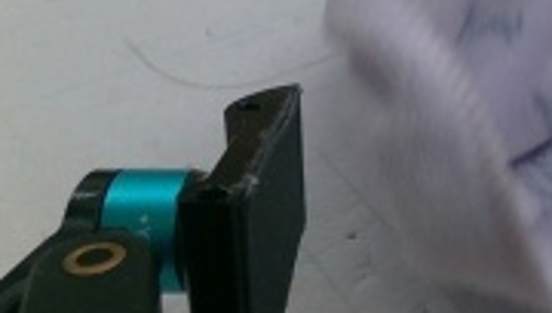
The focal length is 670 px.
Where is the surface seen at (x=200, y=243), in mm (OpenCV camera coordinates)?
(-8, 9, 76)

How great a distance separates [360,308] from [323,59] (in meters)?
0.084

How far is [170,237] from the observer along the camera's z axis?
8.0 centimetres

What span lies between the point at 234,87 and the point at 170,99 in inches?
0.71

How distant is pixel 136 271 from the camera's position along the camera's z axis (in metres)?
0.070

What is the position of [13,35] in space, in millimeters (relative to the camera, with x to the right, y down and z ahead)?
(-75, -36, 209)

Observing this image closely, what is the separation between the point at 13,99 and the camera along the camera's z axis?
0.623 ft

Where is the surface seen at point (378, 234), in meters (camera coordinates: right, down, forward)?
(0.025, 0.019, 0.160)

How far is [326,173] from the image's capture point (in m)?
0.173

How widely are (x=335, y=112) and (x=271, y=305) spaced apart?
11.0 cm

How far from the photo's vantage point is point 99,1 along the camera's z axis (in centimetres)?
22.1

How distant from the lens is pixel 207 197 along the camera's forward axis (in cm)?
7.6

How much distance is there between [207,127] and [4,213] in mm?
51

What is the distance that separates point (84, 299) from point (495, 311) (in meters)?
0.106

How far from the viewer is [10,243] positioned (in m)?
0.159

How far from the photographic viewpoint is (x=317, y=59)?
0.203 meters

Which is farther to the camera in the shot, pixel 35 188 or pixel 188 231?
pixel 35 188

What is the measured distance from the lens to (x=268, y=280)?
0.271ft

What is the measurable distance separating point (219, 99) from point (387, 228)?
0.062m

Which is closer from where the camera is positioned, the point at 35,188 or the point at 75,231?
the point at 75,231
